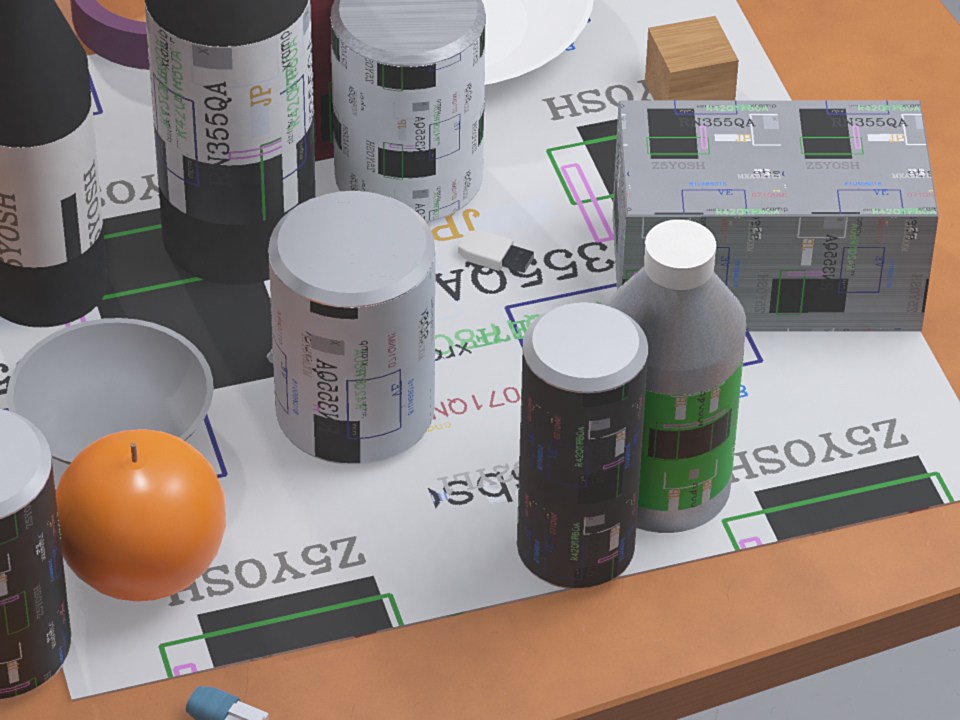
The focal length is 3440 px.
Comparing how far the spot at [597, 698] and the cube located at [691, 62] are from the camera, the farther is the cube located at [691, 62].
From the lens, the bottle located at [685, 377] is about 1.5 meters away.
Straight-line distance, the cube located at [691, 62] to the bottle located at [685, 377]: 0.3 meters.
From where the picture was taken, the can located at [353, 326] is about 1.5 meters away.
